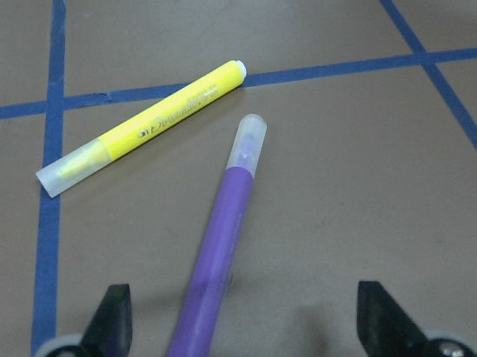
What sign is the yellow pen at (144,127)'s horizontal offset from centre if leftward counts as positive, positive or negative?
Positive.

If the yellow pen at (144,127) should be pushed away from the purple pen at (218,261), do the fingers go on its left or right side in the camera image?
Right.

